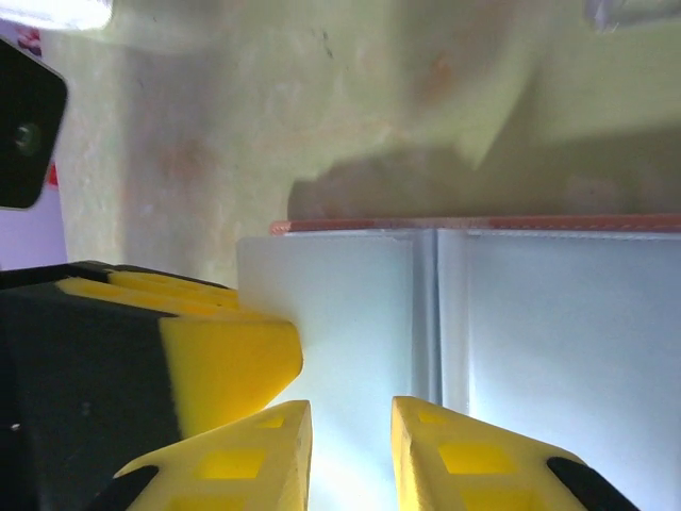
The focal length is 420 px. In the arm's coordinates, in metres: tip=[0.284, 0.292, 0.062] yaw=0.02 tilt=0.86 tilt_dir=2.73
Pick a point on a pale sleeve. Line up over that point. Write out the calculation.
Pale sleeve: pixel (330, 309)
Spot straight below the gripper: (450, 369)
Error right in the picture ≈ -0.032 m
Error up in the picture ≈ 0.017 m
Picture right, in the arm's axes = (cos(yaw), sin(yaw)) = (cos(0.02), sin(0.02)) = (1.000, 0.020)
Picture up, in the arm's axes = (-sin(yaw), cos(yaw)) = (-0.020, 1.000)
Move = error right × picture right + error up × picture up = -0.032 × (1.000, 0.020) + 0.017 × (-0.020, 1.000) = (-0.032, 0.016) m
New position = tip + move = (0.284, 0.292) + (-0.032, 0.016) = (0.252, 0.308) m
Length of the move = √((-0.032)² + 0.016²) = 0.036 m
Lined up already (within 0.02 m)? 0.036 ≥ 0.02, so no
